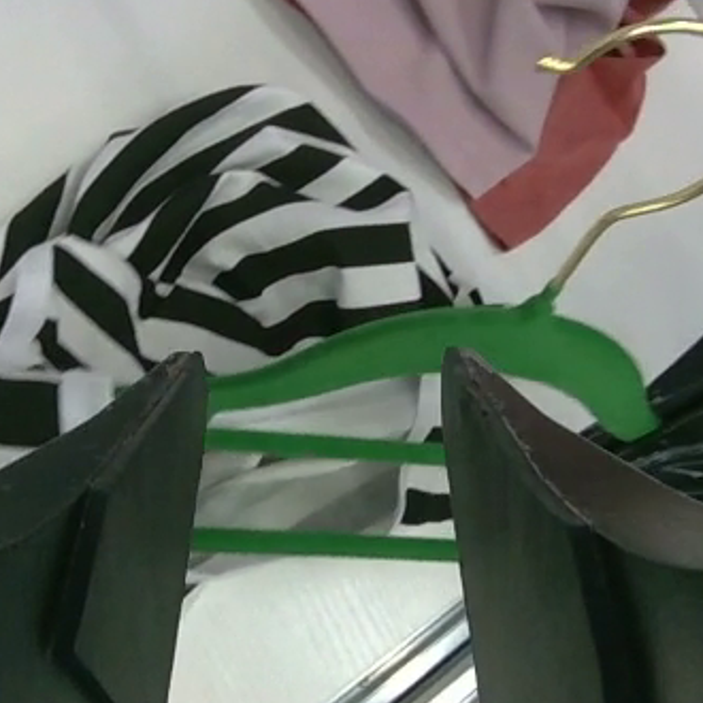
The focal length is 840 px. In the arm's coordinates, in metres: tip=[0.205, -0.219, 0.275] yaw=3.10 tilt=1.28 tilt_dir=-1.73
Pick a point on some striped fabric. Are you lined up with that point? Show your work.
Striped fabric: at (226, 231)
Spot straight below the gripper: (113, 511)
Error right in the picture ≈ 0.037 m
Error up in the picture ≈ 0.127 m
Picture right, in the arm's axes = (cos(yaw), sin(yaw)) = (cos(3.10), sin(3.10)) = (-0.999, 0.042)
Picture up, in the arm's axes = (-sin(yaw), cos(yaw)) = (-0.042, -0.999)
Move = error right * picture right + error up * picture up = 0.037 * (-0.999, 0.042) + 0.127 * (-0.042, -0.999) = (-0.042, -0.125) m
Goal = tip + move = (0.205, -0.219) + (-0.042, -0.125) = (0.163, -0.344) m
Distance to move = sqrt((-0.042)^2 + (-0.125)^2) = 0.132 m
Lined up (within 0.02 m)? 0.132 >= 0.02, so no
